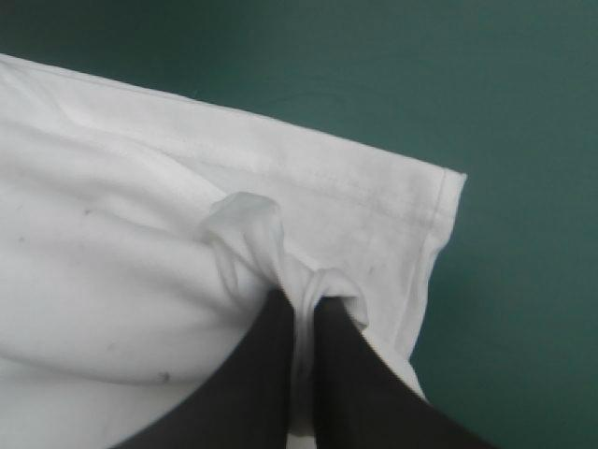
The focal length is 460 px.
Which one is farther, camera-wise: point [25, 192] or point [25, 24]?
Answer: point [25, 24]
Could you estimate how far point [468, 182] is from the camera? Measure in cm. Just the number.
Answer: 17.0
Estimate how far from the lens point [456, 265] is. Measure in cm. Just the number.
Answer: 16.9
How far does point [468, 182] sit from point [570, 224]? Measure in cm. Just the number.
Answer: 3.8
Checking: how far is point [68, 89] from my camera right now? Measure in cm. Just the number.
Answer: 17.7
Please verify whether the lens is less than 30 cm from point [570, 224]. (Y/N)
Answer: Y.
